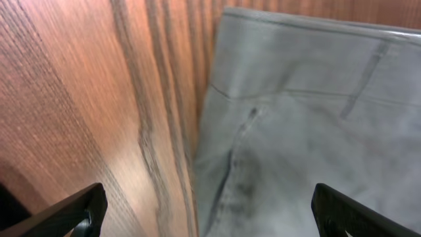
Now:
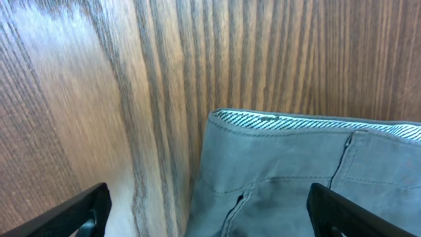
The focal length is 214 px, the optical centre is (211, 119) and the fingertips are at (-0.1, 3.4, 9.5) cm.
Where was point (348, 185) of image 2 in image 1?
[370, 106]
